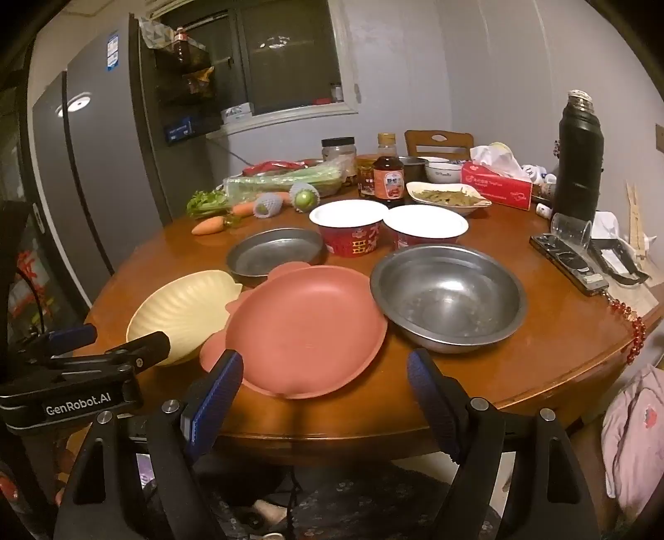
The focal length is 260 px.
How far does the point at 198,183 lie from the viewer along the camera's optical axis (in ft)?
3.979

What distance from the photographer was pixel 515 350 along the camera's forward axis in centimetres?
18.1

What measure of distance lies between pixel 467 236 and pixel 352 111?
1289 mm

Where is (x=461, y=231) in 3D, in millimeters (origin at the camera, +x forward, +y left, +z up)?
(262, -153, 60)

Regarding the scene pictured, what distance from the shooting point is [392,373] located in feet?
0.621

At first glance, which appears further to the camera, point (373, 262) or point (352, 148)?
point (352, 148)

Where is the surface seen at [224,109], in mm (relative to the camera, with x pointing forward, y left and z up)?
(1187, 625, 1050)

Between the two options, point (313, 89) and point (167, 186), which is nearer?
point (167, 186)

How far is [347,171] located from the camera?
1.864 ft

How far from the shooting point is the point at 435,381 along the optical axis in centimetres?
8.4

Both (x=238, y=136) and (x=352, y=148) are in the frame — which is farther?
(x=238, y=136)

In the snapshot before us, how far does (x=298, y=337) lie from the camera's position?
0.225 m

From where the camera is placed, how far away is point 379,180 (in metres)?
0.462

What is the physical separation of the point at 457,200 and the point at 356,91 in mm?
1196

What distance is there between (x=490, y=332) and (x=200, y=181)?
148.9 cm

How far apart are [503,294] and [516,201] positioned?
15.77 inches

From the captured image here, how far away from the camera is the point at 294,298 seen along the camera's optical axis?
260mm
